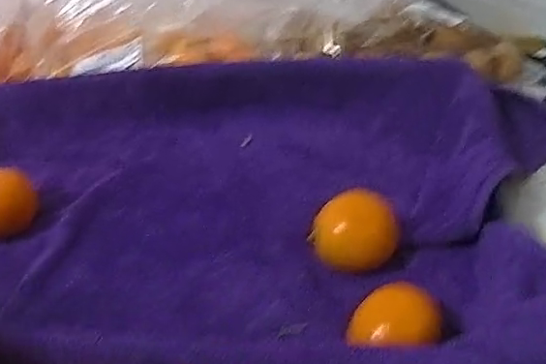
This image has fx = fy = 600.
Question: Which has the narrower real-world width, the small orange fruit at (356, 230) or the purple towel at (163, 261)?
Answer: small orange fruit

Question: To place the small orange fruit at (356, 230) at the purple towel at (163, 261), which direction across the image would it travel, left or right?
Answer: left

